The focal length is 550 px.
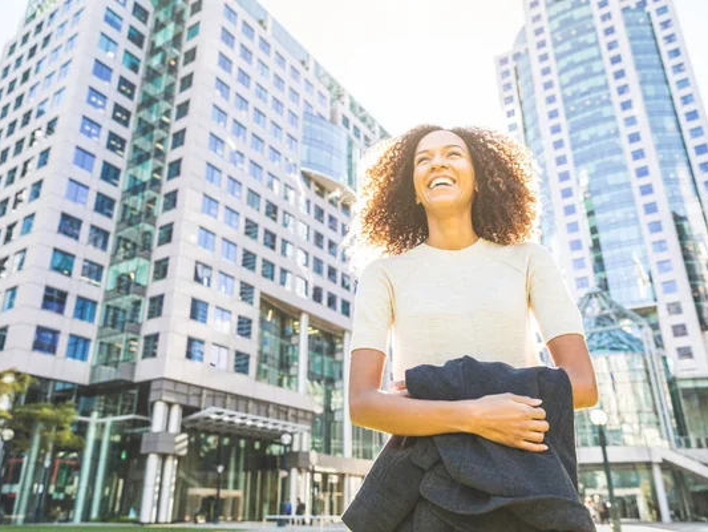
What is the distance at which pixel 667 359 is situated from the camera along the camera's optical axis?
6186 cm

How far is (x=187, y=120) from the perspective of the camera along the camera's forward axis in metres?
41.9

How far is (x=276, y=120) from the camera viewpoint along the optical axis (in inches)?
2008

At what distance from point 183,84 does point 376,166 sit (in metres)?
45.6

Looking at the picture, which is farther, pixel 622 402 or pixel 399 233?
pixel 622 402

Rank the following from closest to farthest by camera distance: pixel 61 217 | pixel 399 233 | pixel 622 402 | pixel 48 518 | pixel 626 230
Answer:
pixel 399 233
pixel 48 518
pixel 61 217
pixel 622 402
pixel 626 230

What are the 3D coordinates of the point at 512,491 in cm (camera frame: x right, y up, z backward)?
(44, -62, -154)

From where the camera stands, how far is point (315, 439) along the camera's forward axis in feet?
150

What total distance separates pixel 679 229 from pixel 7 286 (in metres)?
74.8

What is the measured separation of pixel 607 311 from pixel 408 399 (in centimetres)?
5304

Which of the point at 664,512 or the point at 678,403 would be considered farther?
the point at 678,403

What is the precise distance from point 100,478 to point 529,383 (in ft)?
126

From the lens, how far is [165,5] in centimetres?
4936

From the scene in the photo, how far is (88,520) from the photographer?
3306 centimetres

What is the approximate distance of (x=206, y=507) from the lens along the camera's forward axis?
36615mm

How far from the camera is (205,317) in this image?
3733 cm

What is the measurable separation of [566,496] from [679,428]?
6538cm

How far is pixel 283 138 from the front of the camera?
51244mm

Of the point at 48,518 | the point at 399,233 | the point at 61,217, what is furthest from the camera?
the point at 61,217

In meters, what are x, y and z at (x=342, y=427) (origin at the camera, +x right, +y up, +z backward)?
(-1.08, -14.42, -49.43)

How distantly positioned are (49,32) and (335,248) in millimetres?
31582

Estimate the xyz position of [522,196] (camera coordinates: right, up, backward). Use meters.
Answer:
(0.89, 0.37, -2.95)

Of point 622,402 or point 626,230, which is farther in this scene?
point 626,230
